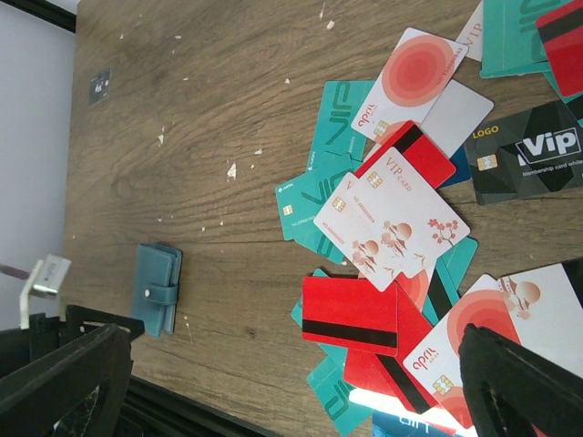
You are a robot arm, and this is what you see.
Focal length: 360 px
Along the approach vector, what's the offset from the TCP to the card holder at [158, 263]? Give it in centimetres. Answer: 29.7
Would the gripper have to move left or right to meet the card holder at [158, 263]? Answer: left
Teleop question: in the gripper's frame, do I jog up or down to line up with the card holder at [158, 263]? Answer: down
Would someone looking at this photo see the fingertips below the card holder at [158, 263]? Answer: yes
